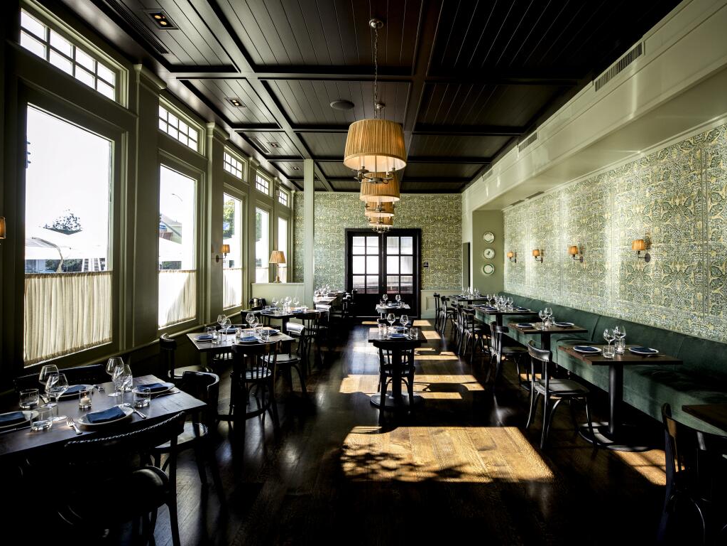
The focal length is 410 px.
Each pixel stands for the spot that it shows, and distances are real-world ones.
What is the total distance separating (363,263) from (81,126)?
29.7ft

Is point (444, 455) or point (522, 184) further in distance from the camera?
point (522, 184)

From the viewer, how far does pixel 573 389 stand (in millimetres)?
3900

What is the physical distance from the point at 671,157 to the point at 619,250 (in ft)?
5.21

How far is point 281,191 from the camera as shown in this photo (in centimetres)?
1219

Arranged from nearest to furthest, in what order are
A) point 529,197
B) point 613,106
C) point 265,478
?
point 265,478 < point 613,106 < point 529,197

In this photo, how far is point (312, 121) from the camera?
6.73m

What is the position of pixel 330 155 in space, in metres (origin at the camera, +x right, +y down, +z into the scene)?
(-0.69, -2.53, 8.87)

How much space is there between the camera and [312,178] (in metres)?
8.90

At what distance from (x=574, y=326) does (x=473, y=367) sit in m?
1.74

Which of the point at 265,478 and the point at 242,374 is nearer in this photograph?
the point at 265,478

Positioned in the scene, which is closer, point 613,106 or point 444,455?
point 444,455

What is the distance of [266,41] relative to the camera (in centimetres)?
437

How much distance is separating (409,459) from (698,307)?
3.79 meters

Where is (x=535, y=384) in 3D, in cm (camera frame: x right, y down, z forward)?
(177, 115, 409)

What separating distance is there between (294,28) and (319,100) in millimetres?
1715

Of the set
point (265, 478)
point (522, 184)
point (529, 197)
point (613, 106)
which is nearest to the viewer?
point (265, 478)

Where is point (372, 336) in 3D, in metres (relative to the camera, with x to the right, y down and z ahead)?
(0.12, 0.78, 4.99)

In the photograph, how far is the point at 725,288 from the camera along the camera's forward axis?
415cm

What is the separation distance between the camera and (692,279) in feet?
15.0

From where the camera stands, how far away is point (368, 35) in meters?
4.16

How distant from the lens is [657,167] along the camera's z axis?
5180mm

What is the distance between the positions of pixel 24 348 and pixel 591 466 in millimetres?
4895
